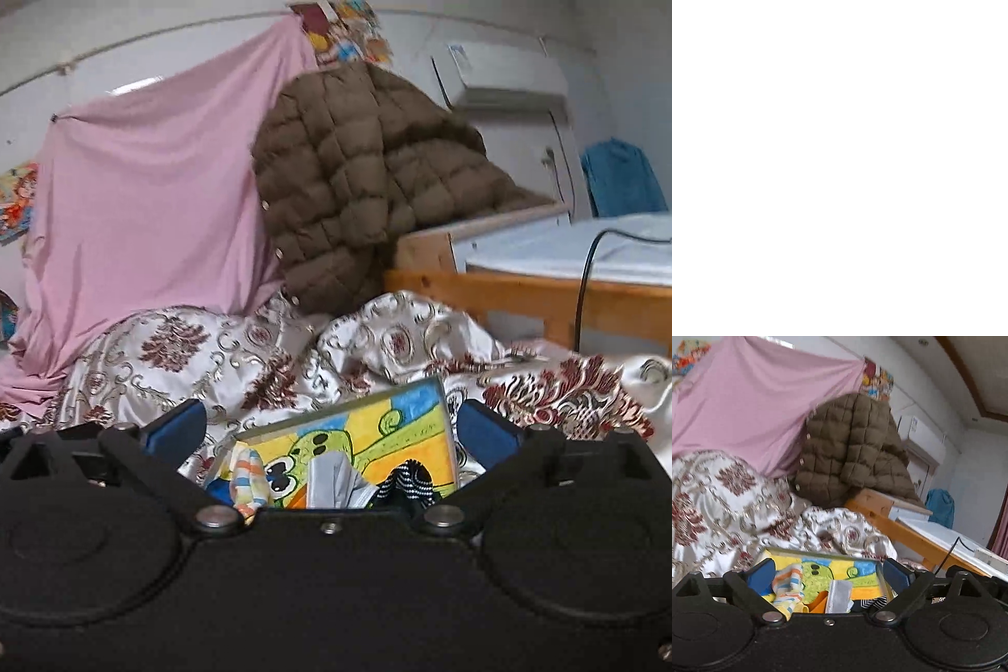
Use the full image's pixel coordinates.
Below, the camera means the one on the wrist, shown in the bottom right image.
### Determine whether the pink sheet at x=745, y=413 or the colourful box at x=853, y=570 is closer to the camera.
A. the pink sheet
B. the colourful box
B

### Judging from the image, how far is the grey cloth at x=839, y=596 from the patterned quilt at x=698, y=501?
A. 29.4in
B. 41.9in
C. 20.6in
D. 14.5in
C

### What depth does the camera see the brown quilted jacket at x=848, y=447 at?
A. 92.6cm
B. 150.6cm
A

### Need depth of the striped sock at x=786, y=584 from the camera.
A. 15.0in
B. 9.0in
A

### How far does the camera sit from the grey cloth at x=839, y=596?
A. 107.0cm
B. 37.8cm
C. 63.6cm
B

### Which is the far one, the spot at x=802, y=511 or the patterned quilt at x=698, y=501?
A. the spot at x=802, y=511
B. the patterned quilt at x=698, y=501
A

